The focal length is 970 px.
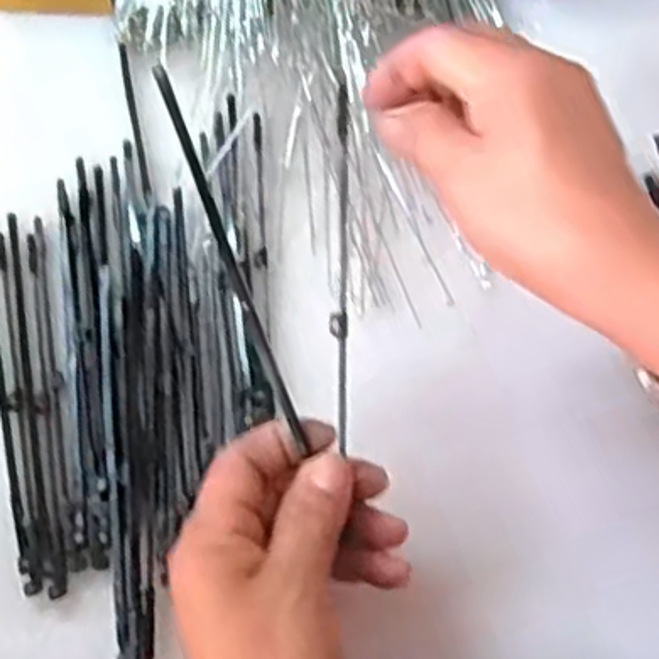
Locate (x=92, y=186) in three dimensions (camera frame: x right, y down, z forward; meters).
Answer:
(-0.122, -0.073, 0.483)

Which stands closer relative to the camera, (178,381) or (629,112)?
(178,381)

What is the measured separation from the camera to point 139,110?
50.6 cm

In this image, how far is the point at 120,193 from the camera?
0.481 meters

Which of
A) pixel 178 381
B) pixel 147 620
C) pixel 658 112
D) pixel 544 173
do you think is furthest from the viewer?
pixel 658 112

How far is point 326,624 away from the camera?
1.102 feet

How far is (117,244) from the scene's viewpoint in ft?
1.536

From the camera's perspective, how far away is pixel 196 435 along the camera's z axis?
16.62 inches

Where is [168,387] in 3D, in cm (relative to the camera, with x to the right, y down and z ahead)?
(-7.3, 2.6, 43.1)

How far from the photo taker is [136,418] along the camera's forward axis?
1.384 ft

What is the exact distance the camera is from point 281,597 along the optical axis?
33.6 centimetres

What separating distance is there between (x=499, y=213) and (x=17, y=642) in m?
0.249

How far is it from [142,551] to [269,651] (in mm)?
89

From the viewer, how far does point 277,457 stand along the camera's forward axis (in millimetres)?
372

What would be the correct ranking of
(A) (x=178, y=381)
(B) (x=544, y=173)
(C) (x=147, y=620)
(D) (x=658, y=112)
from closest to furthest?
(B) (x=544, y=173) < (C) (x=147, y=620) < (A) (x=178, y=381) < (D) (x=658, y=112)

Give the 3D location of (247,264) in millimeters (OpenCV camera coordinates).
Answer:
(-41, -32, 468)

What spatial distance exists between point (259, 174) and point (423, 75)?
0.140m

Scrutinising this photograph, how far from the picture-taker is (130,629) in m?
0.379

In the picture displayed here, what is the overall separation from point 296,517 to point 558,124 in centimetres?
16.4

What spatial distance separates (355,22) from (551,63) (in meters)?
0.188

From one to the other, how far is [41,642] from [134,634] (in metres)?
0.041

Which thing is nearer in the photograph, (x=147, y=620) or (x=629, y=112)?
(x=147, y=620)
